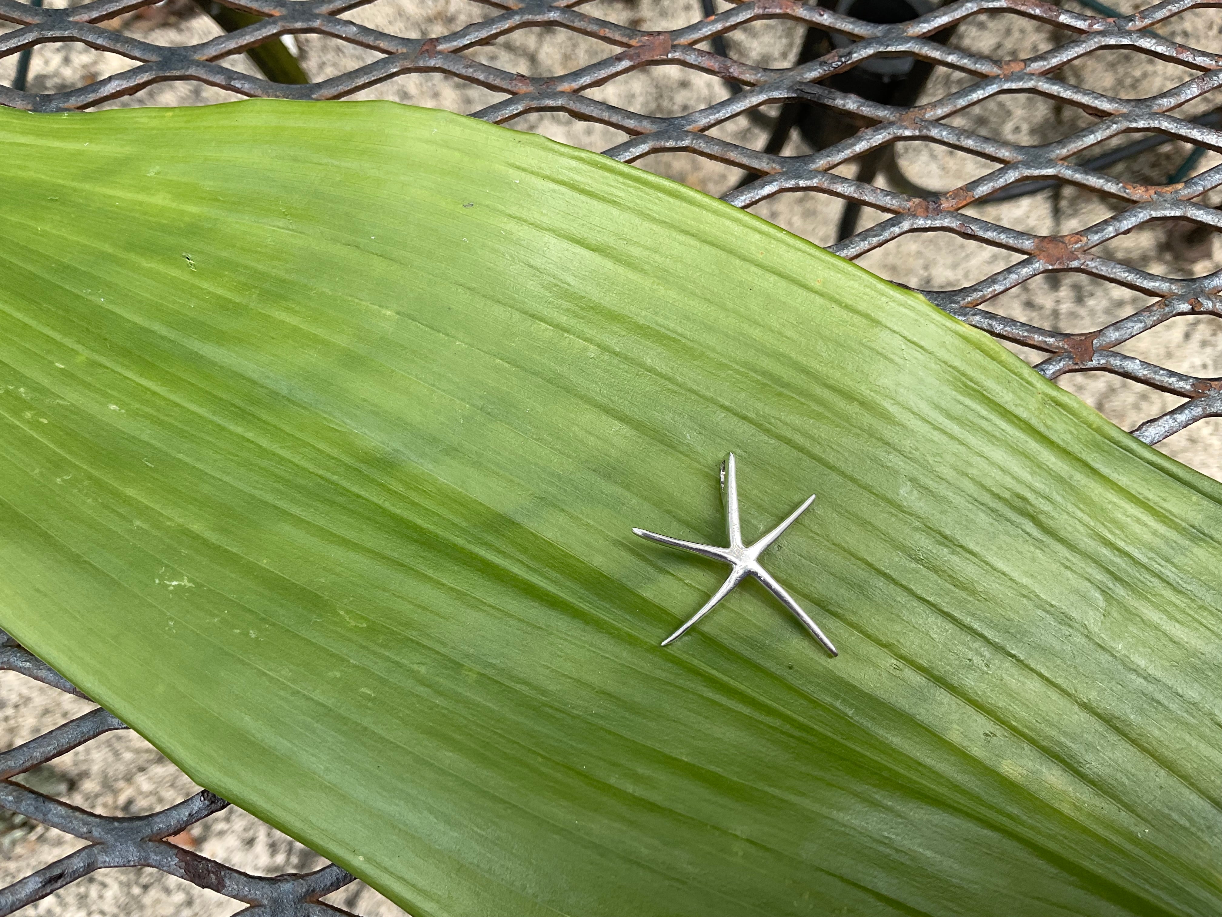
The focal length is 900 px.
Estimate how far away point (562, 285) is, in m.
0.165
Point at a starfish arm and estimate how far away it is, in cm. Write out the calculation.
Location: (686, 545)
Edges: (632, 531), (732, 561)
Apparent size = sqrt((732 - 632)^2 + (561 - 531)^2) = 104 px
Real size: about 1.9 cm
Depth = focal length * real size / apparent size = 900 * 1.9 / 104 = 16.4 cm
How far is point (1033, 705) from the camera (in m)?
0.161
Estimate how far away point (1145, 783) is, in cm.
15.9
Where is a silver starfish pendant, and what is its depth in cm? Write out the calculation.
Location: (739, 558)
Edges: (722, 462), (832, 653)
Apparent size = sqrt((832 - 722)^2 + (653 - 462)^2) = 220 px
Real size: about 3.9 cm
Depth = focal length * real size / apparent size = 900 * 3.9 / 220 = 16.0 cm
